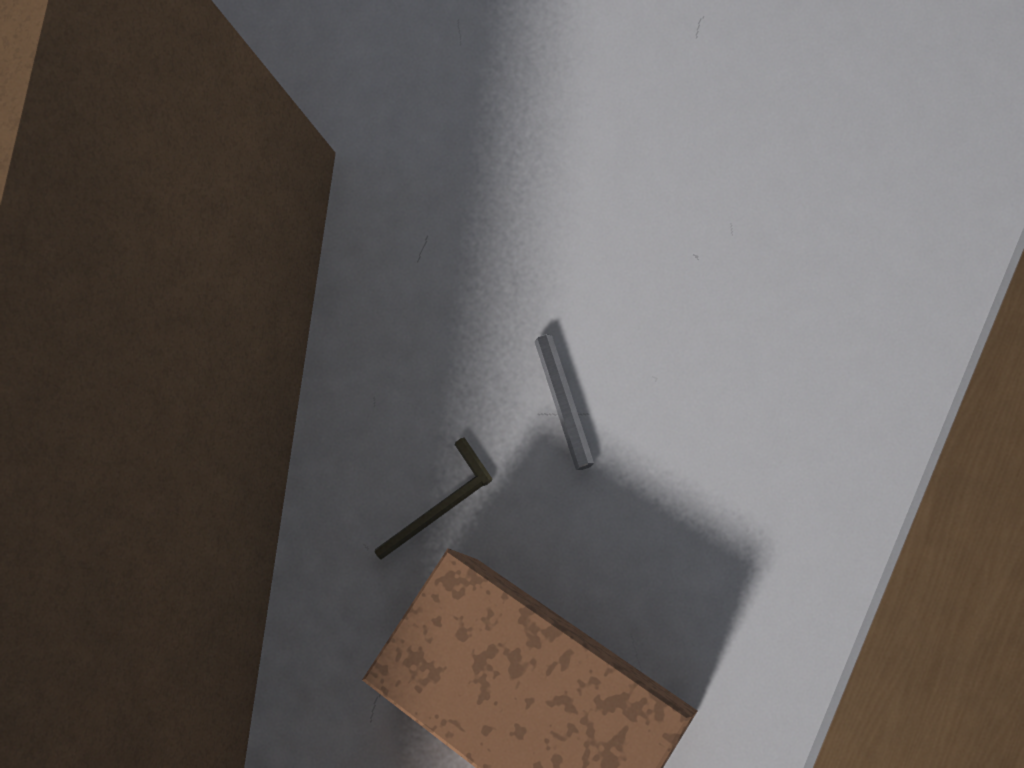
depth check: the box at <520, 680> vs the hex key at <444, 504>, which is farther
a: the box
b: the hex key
b
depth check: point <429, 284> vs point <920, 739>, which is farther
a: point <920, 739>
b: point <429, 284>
a
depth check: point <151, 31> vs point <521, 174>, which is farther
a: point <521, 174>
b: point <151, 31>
a
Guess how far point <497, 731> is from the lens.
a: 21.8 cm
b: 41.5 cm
a
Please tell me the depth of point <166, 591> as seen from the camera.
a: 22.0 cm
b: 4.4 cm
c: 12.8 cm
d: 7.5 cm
a
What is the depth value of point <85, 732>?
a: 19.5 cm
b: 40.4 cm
a
